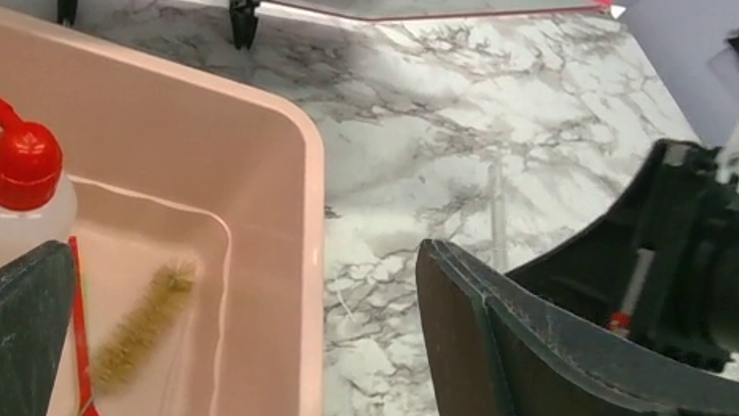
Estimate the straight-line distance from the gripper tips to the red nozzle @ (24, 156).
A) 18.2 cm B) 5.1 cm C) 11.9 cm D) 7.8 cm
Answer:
A
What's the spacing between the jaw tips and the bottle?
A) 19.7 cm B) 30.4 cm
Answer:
A
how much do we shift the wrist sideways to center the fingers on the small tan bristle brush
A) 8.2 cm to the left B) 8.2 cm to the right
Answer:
A
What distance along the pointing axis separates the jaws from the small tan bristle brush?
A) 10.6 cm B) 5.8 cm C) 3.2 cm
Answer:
A
